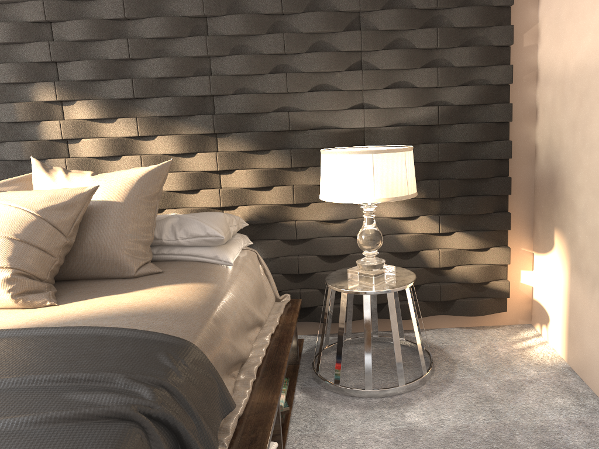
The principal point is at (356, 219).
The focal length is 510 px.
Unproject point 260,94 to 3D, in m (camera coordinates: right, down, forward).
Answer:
(-0.51, -0.66, 2.71)

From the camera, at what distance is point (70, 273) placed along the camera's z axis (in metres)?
2.10

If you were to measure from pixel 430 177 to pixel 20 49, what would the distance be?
226 centimetres

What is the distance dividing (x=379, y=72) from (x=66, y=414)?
7.04 ft

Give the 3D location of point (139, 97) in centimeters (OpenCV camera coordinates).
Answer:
(-113, -64, 270)

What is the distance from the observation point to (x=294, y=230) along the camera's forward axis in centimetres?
284

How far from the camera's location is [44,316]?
1.72 meters

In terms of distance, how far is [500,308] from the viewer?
3.00 m

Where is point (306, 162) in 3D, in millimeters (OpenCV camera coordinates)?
(-267, -307, 2792)

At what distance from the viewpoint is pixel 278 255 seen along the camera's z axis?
9.46 feet

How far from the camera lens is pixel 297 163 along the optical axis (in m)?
2.78

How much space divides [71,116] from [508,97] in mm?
2345

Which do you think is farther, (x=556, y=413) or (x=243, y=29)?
(x=243, y=29)

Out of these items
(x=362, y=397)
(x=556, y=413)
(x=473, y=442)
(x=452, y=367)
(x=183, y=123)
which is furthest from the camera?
(x=183, y=123)

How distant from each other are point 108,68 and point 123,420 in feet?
6.93

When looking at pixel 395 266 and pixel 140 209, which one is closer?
pixel 140 209

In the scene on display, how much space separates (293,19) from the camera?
106 inches

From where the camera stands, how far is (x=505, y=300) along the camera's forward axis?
3000 millimetres

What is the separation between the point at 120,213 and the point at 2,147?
3.74 feet

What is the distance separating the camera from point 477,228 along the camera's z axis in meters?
2.91

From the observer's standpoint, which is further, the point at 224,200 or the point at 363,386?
the point at 224,200

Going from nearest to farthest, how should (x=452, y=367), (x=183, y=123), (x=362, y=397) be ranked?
1. (x=362, y=397)
2. (x=452, y=367)
3. (x=183, y=123)

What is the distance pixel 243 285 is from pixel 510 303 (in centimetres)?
163
